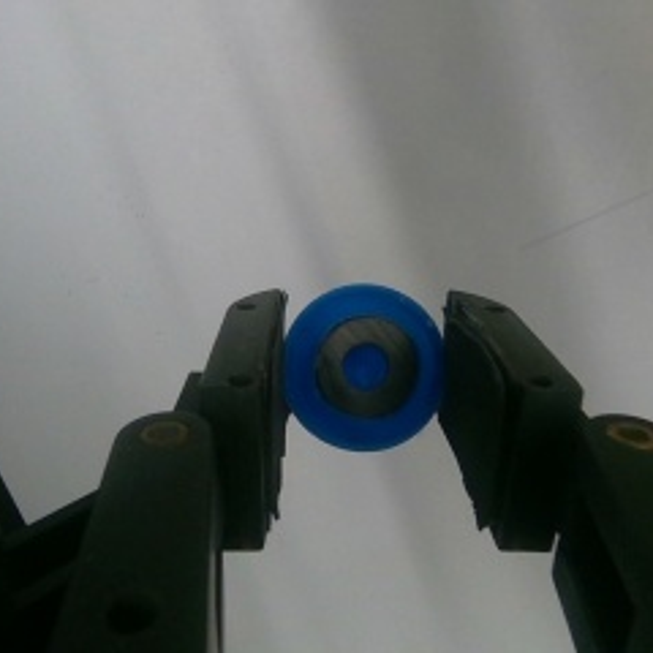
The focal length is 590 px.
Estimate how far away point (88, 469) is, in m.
0.216
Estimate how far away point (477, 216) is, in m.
0.220
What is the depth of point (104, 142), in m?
0.204
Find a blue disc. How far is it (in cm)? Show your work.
Position in the image: (387, 357)
Edges: (364, 284), (364, 450)
Span in the image = 450 - 284 = 166 px
True span ≈ 2.5 cm
Depth = focal length * true span / span in the image = 590 * 2.5 / 166 = 8.9 cm
